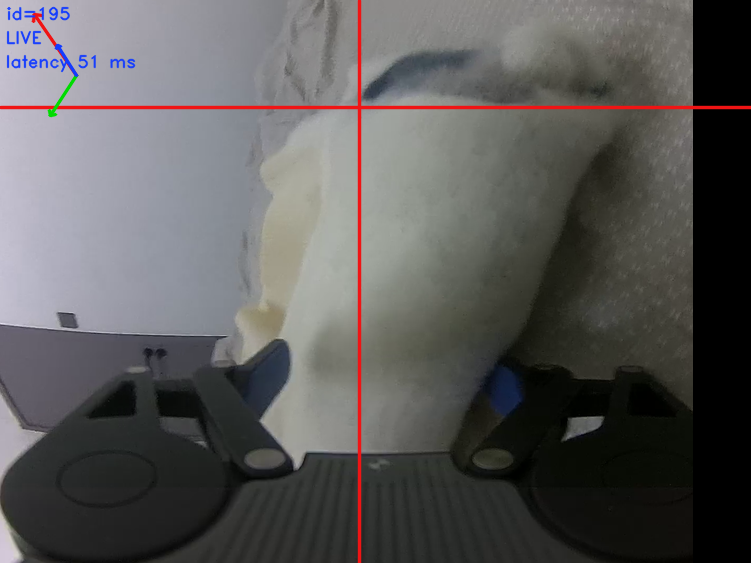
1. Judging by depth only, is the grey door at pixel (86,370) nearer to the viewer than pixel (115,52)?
No
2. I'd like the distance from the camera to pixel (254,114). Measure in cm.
Somewhere near 120.6 centimeters.
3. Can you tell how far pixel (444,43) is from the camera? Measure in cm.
That's 20.2 centimeters.
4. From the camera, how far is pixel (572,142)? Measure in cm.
Estimated at 9.3 centimeters.
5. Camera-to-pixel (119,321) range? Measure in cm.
154.9 centimeters or so.
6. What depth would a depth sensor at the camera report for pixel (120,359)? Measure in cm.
That's 168.6 centimeters.
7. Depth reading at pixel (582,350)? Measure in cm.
Somewhere near 12.4 centimeters.
